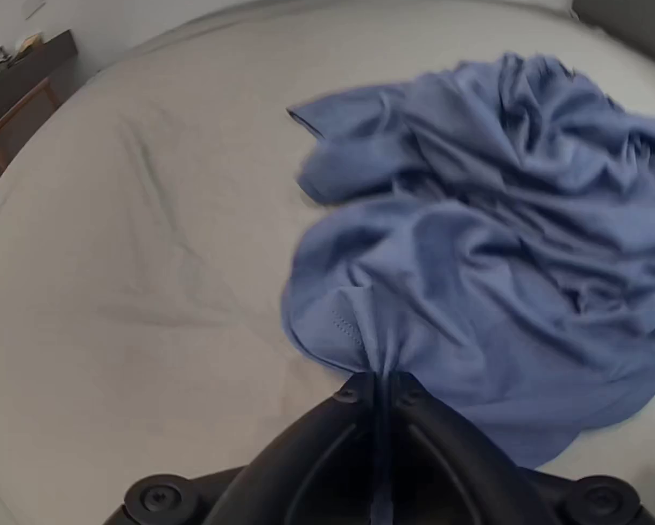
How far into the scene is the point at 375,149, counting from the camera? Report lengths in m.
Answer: The point at 375,149 sits about 0.202m away.
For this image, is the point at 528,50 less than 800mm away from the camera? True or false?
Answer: true
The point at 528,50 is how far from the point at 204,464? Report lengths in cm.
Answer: I get 74.5cm.
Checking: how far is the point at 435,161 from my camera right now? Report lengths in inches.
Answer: Roughly 7.0in.
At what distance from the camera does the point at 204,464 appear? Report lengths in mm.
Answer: Roughly 133mm.
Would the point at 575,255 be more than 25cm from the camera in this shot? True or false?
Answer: false
